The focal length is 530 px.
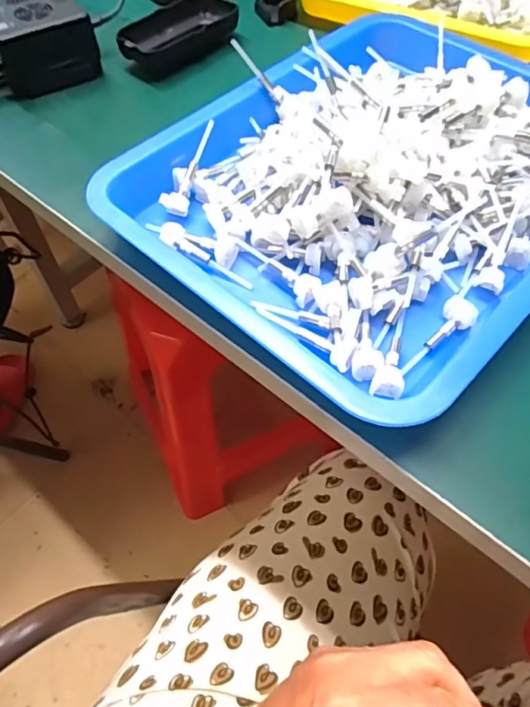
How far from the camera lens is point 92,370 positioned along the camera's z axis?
119.2cm

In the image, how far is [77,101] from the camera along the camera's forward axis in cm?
44.8

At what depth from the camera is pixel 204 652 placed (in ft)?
1.335

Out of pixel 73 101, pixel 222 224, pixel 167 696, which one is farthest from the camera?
pixel 73 101

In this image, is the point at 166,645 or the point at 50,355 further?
the point at 50,355

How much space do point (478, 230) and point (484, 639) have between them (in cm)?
68.4

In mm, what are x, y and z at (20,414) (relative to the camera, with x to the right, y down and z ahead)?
(-499, 125, 1084)

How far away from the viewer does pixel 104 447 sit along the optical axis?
1.090m

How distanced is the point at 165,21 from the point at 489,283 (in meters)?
0.378

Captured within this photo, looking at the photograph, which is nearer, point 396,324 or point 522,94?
point 396,324

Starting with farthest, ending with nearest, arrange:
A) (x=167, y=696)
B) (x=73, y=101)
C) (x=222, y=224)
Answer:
(x=73, y=101)
(x=167, y=696)
(x=222, y=224)

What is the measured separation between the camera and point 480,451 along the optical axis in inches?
10.97

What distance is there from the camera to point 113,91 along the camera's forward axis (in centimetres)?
46.0

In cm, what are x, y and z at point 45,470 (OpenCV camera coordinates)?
(-44.0, 23.4, 105.8)

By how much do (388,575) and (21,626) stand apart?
298 mm

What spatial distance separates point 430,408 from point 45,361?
1.116m

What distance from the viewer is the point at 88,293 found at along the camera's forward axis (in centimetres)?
125.3

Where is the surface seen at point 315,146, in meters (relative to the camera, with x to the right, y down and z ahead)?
(0.033, -0.133, 0.348)

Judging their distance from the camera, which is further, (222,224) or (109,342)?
(109,342)

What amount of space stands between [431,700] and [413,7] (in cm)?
53.3

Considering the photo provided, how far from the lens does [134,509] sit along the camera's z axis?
1.027m

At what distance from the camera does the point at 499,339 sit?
27.0 cm

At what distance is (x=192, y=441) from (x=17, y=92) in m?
0.504
